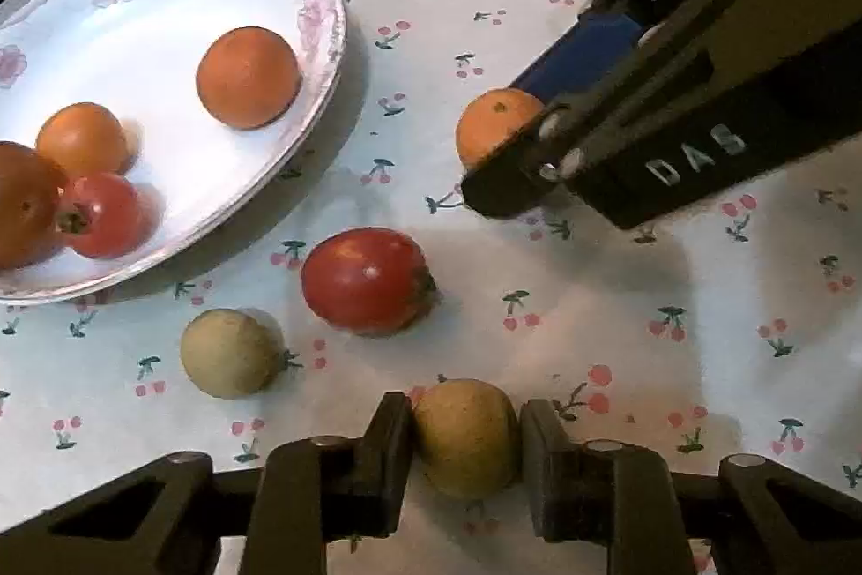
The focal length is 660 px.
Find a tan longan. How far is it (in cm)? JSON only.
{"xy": [466, 448], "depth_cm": 14.0}
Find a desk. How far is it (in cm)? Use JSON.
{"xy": [858, 318], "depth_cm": 18.2}
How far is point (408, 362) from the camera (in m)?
0.183
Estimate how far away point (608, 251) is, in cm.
20.0
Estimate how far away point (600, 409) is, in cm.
17.3
